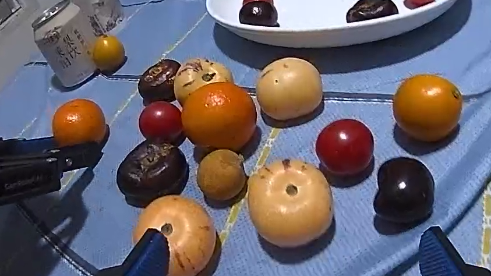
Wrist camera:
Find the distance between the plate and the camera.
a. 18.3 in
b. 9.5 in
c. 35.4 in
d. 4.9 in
b
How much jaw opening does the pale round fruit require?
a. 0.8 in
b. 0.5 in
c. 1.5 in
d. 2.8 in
c
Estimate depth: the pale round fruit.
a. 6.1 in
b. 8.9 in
a
